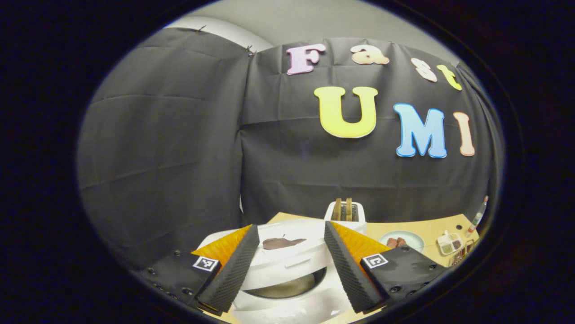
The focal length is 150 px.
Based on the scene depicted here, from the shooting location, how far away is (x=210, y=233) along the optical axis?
2.405 ft

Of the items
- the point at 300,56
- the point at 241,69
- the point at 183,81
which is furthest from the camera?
the point at 241,69

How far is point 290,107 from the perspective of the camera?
81.0 cm

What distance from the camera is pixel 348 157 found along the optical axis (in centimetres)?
70.7

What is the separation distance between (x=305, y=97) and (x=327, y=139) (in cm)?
31.9

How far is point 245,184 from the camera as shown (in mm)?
989

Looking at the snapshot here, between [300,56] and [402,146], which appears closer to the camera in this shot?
[402,146]

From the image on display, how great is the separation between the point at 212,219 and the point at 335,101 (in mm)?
1089

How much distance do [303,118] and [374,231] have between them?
2.577 ft

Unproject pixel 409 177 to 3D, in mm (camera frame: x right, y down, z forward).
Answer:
(642, 82, 563)

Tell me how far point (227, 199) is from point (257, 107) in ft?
2.394

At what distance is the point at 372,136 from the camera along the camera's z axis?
2.092ft

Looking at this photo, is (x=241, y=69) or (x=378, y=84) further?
(x=241, y=69)

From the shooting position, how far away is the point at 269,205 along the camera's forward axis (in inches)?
36.83

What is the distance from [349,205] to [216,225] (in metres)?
0.815

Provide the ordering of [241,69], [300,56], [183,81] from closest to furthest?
[183,81] < [300,56] < [241,69]

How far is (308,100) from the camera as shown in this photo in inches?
29.86

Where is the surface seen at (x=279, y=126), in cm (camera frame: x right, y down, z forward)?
(-5.8, -26.5, 84.9)

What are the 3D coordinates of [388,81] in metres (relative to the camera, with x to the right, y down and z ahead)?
(0.573, -0.539, 0.538)

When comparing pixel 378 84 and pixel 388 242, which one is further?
pixel 378 84

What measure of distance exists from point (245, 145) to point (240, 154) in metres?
0.079

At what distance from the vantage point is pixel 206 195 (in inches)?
29.12

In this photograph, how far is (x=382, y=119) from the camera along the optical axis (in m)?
0.601
